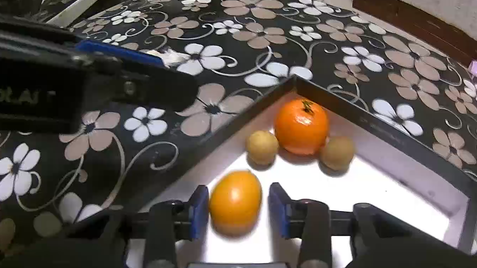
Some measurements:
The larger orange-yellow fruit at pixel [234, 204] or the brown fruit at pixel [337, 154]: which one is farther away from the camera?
brown fruit
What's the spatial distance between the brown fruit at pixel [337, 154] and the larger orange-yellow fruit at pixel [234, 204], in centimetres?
9
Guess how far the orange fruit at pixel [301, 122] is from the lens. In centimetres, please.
18
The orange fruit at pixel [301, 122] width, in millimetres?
39
